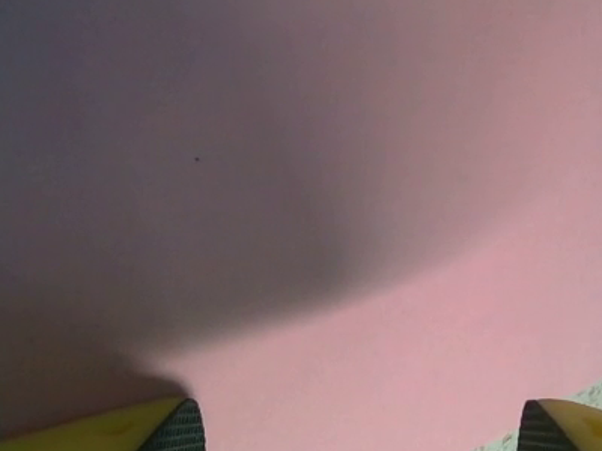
1. What's the 3D distance pixel (x=414, y=301) to pixel (x=152, y=84)? Roughly is fine.
64 mm.
2. Tell me how far it is between pixel (x=595, y=197) and pixel (x=474, y=125). Roughly is fine.
49 mm.
3. What depth does the camera see pixel (x=521, y=263) at? Roughly is fine.
126 mm.
4. From the camera, how far is pixel (x=595, y=197)? Roughly is fine.
131 mm.
5. Please tell me the depth of pixel (x=100, y=402) as seen from the camera. Roughly is fine.
86 mm.
6. Is the distance from the camera to pixel (x=461, y=90) greater than the distance to pixel (x=152, y=84)? (Y/N)
Y.
7. What distance separates pixel (x=414, y=301) from the camera? Roughly is fine.
112 mm.
